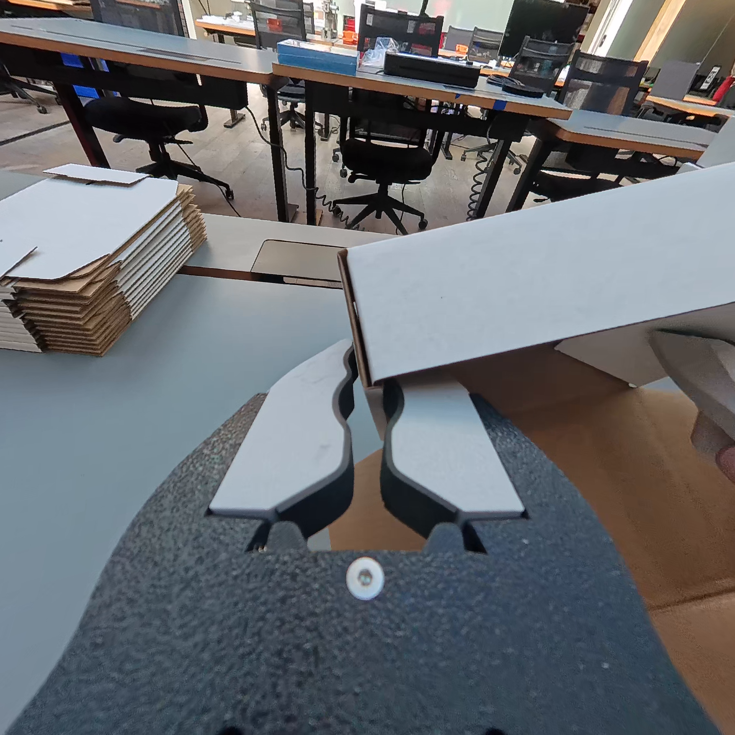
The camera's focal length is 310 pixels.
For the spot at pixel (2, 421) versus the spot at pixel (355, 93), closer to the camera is the spot at pixel (2, 421).
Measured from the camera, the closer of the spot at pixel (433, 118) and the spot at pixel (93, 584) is the spot at pixel (93, 584).
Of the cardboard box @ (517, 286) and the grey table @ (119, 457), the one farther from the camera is the grey table.
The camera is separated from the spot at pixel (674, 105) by 339.5 cm.
